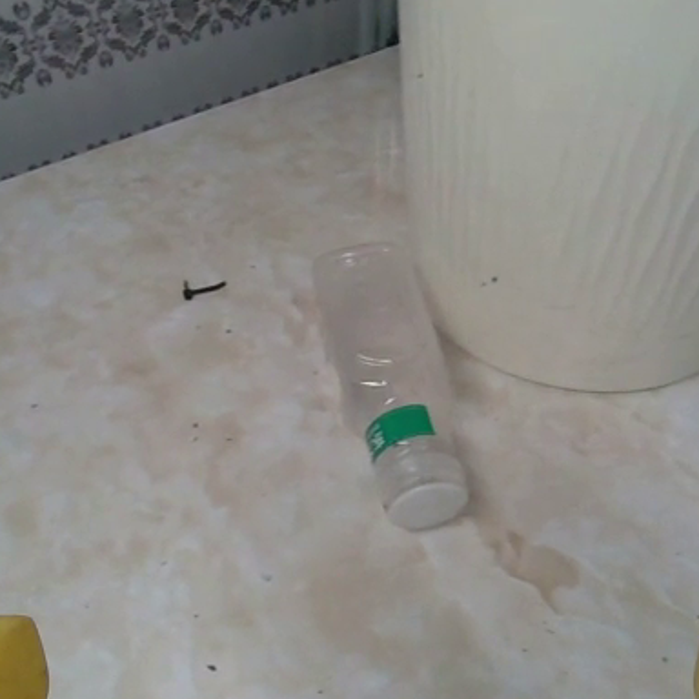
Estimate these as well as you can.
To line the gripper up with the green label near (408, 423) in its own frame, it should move 2.0 centimetres right and 9.3 centimetres down.
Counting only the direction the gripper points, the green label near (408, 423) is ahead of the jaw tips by 22.8 centimetres.
